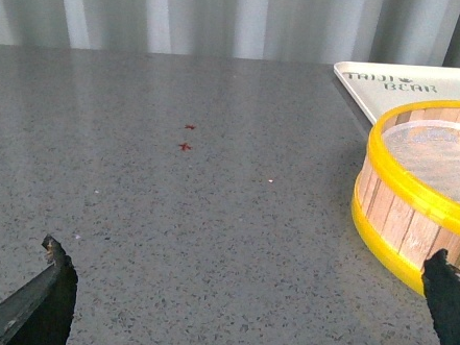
<question>In this wrist-cam shot, is the steamer basket at 405,219 right of the fingers? Answer in JSON.</question>
<answer>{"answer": true}</answer>
<question>Given the gripper's current pointing direction, how far ahead of the fingertips is the steamer basket at 405,219? In millimeters, please. Answer in JSON.</question>
<answer>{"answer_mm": 136}</answer>
